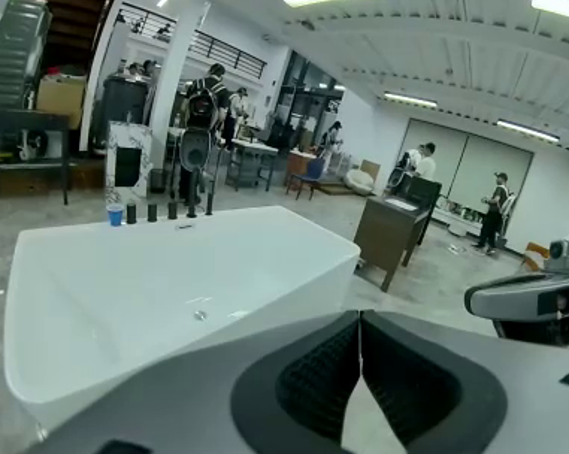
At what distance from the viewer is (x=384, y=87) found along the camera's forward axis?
3766 millimetres

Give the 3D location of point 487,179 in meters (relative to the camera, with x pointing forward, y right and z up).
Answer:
(3.361, 4.139, 0.925)

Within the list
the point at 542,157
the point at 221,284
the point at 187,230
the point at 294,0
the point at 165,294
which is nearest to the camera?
the point at 165,294

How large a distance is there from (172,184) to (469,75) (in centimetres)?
459.9

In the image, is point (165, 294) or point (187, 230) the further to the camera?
point (187, 230)

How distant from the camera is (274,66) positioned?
417.0 centimetres

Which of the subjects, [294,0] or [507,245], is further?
[507,245]

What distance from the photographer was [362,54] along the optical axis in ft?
10.237

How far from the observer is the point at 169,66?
7.946 ft

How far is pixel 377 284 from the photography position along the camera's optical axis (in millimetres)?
1968

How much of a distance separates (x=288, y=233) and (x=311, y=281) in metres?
0.435

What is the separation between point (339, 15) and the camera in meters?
2.234

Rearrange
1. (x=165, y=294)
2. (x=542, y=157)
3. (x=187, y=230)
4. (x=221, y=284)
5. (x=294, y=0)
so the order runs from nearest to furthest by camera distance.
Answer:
(x=165, y=294) → (x=221, y=284) → (x=187, y=230) → (x=294, y=0) → (x=542, y=157)

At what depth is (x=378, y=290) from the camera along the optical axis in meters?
1.881

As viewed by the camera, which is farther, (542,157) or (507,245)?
(507,245)

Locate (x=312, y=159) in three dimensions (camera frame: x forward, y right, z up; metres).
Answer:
(3.983, 0.478, 1.231)

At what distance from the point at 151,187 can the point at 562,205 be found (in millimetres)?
7117

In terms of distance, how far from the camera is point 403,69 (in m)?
3.054

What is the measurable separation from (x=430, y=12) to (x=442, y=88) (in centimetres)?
204.3

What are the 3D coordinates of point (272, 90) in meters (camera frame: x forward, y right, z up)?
(4.341, -0.382, 2.819)

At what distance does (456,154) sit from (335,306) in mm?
4546

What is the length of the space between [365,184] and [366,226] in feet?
10.379

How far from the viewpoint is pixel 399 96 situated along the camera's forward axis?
3723 millimetres
